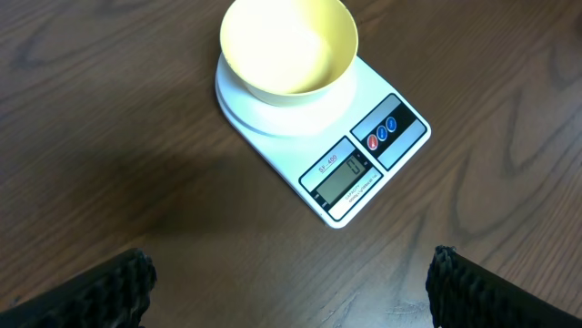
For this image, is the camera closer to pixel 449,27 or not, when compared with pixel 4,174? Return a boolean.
False

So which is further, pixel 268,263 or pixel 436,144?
pixel 436,144

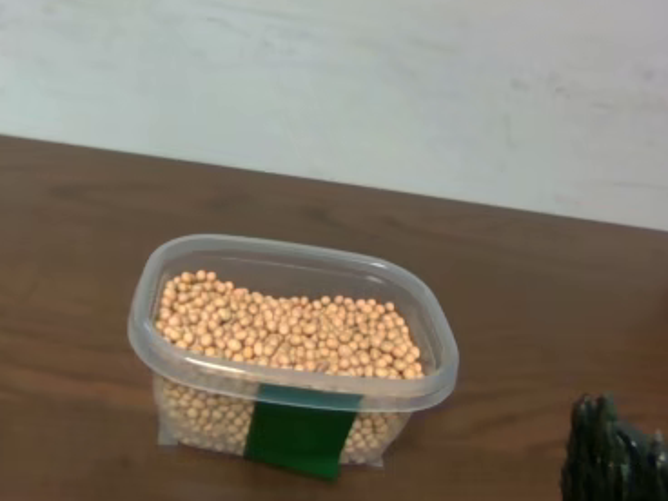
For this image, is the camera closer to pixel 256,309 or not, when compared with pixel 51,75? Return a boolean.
True

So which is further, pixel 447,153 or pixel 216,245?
pixel 447,153

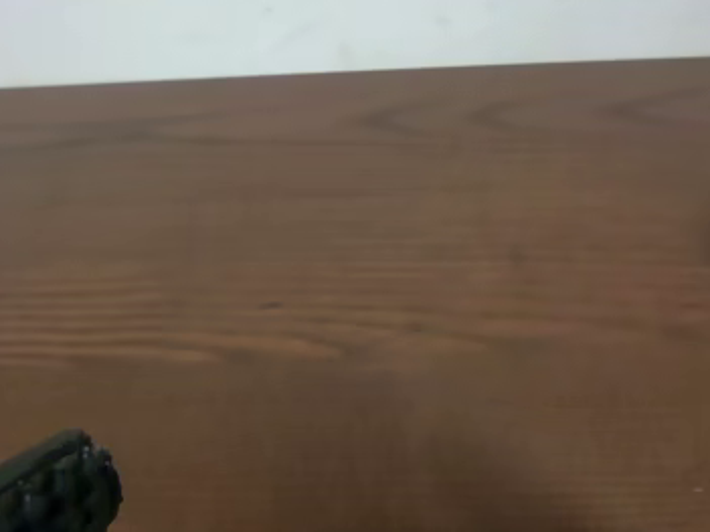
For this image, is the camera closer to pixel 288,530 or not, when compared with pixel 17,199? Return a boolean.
True

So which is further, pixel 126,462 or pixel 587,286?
pixel 587,286

